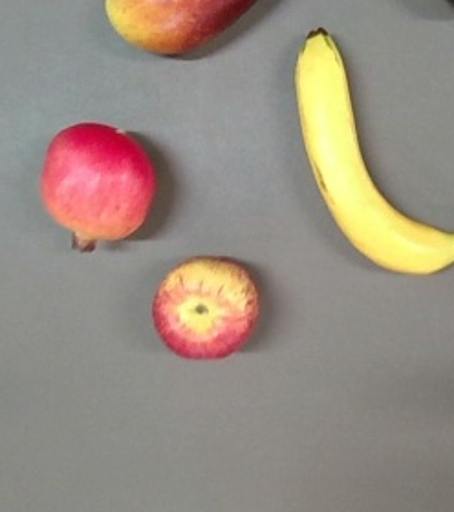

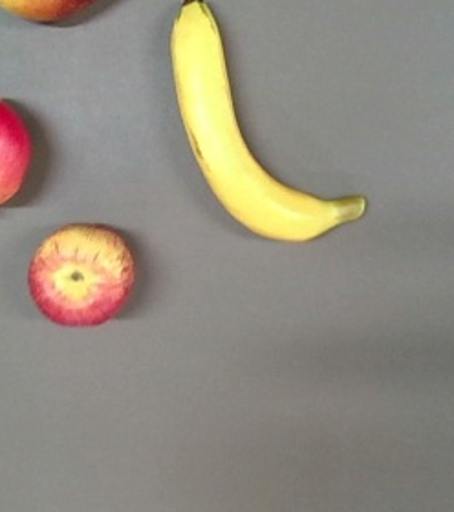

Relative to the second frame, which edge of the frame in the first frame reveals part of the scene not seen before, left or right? left
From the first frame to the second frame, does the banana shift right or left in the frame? left
